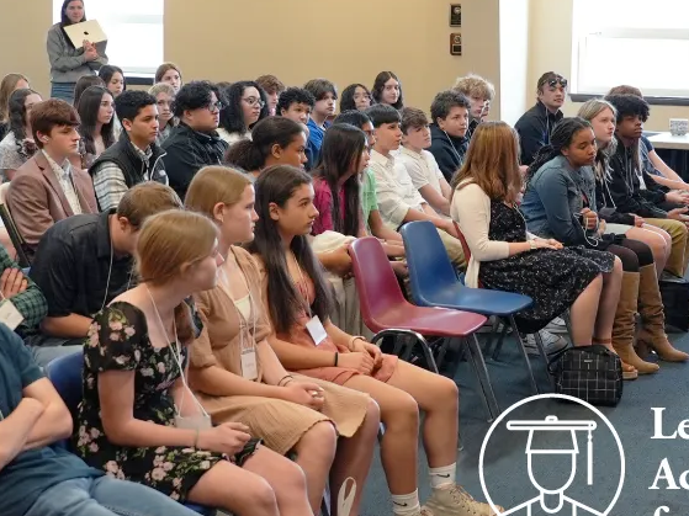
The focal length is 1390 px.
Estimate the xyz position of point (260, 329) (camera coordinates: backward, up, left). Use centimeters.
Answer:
(-386, -20, 23)

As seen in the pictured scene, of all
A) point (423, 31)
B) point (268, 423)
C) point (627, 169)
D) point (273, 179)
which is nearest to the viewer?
point (268, 423)

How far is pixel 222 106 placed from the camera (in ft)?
24.0

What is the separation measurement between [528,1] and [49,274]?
8.72 meters

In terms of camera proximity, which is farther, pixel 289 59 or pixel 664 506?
pixel 289 59

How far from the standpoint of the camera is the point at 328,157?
213 inches

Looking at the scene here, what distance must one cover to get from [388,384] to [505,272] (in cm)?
177

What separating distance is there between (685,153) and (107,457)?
7421 millimetres

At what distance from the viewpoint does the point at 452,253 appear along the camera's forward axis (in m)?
6.25

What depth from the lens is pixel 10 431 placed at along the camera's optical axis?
9.09 feet

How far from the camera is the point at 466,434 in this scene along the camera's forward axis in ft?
16.4

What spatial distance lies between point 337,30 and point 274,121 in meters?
7.54

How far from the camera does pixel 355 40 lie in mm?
12483

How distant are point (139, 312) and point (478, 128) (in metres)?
2.75

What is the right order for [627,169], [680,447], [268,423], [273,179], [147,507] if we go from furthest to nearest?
1. [627,169]
2. [680,447]
3. [273,179]
4. [268,423]
5. [147,507]

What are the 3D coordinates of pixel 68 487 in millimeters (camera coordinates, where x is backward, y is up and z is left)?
(-2859, -470, 565)

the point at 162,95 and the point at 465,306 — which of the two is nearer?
the point at 465,306

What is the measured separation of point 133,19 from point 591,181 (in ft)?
26.0

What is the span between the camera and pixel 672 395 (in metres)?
5.55

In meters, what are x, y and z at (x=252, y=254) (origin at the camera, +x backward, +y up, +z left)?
(-4.02, 0.01, 0.27)

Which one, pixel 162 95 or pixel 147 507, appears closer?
pixel 147 507

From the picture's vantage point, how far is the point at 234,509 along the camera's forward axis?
9.98 feet

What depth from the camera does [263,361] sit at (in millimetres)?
3784
